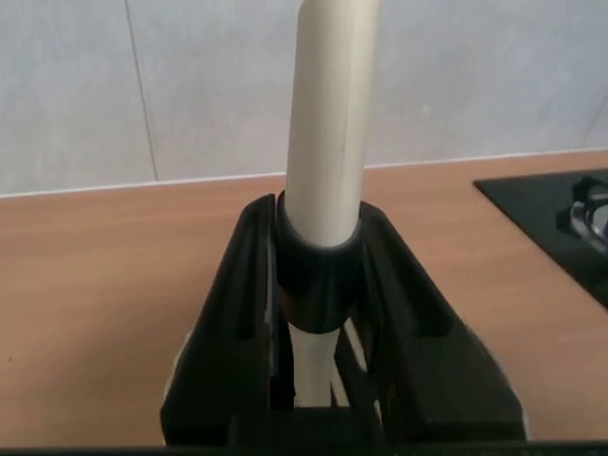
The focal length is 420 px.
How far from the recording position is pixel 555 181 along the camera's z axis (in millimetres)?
767

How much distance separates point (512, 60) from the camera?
2.363ft

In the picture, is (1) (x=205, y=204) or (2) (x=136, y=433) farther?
(1) (x=205, y=204)

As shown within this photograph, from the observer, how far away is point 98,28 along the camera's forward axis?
0.509m

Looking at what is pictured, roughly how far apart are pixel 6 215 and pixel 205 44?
0.358 metres

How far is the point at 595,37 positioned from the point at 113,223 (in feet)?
2.830

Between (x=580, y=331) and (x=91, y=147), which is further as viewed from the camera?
(x=91, y=147)

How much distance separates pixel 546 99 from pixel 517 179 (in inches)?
6.86

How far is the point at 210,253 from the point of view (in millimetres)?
529

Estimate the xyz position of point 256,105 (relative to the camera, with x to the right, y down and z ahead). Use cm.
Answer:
(-7.4, -18.9, 63.4)

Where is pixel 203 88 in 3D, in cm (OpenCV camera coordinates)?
(-14.7, -20.4, 59.4)

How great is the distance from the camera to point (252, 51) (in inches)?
22.85

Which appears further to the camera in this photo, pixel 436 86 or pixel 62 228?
pixel 436 86

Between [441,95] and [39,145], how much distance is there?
2.125 ft

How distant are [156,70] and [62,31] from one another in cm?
12.0

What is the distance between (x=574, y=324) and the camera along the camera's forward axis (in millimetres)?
500

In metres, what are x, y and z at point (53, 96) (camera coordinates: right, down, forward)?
(-0.343, -0.180, 0.543)

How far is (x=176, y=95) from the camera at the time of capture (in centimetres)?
59.1

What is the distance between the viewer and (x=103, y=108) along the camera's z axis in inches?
22.53

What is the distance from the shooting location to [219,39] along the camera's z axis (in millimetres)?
559

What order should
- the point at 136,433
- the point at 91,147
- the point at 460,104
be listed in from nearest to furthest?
1. the point at 136,433
2. the point at 91,147
3. the point at 460,104

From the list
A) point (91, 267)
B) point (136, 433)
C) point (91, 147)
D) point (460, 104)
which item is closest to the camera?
point (136, 433)

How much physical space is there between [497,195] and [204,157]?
0.498m
